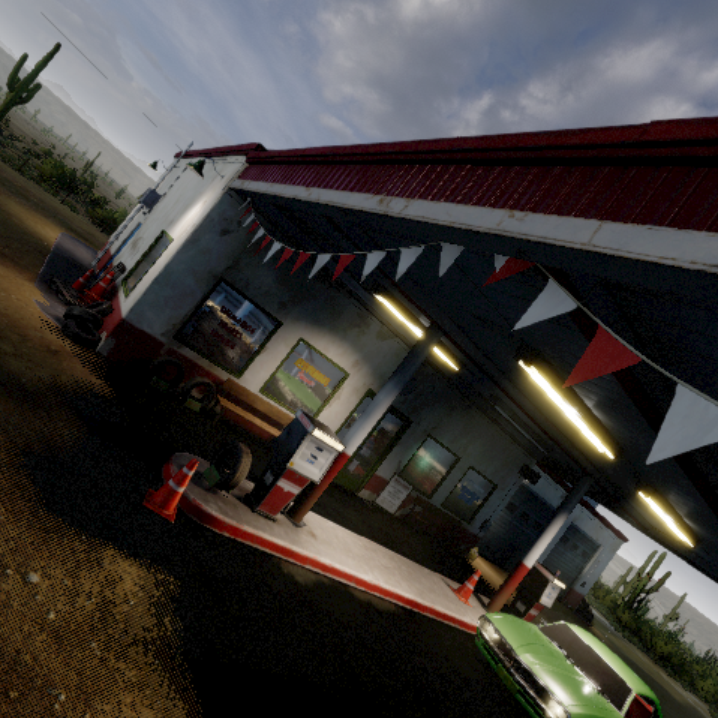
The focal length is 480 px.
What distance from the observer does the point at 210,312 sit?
32.2ft

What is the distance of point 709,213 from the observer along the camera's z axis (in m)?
2.19

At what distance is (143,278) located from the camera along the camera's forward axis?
9.73m

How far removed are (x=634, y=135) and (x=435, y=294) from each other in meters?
4.37

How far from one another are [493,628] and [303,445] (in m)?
4.48

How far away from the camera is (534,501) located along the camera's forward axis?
19532 millimetres

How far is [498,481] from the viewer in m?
16.2

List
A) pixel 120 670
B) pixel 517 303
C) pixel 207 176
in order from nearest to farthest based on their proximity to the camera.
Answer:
1. pixel 120 670
2. pixel 517 303
3. pixel 207 176

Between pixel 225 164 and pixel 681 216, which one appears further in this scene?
pixel 225 164

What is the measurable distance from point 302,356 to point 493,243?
8309mm

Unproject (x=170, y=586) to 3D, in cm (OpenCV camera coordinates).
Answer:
(-187, 223, 484)

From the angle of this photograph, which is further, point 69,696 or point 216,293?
point 216,293

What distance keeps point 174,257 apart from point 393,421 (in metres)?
7.17

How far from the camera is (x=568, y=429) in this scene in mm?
9259

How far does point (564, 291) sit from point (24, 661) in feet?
13.5

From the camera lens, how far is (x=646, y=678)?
22570 millimetres

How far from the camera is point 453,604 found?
10017 mm

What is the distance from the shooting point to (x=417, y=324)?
977 cm

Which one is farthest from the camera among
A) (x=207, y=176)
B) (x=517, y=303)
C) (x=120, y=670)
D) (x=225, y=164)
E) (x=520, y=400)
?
(x=207, y=176)

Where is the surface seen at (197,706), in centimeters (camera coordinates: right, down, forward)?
(-124, 264, 382)

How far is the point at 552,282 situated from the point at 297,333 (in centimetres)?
834

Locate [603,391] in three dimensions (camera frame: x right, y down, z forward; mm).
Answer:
(2829, 362, 5663)
